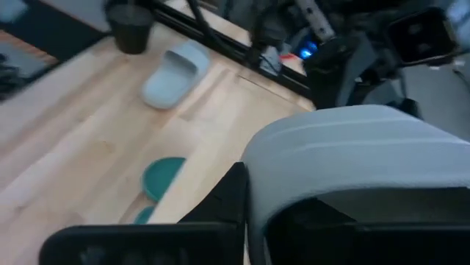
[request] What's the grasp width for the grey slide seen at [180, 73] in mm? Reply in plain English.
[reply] A grasp on the grey slide seen at [180, 73] requires a jaw opening of about 99 mm.
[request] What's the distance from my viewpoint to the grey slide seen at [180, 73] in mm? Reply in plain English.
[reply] The grey slide seen at [180, 73] is at a depth of 603 mm.
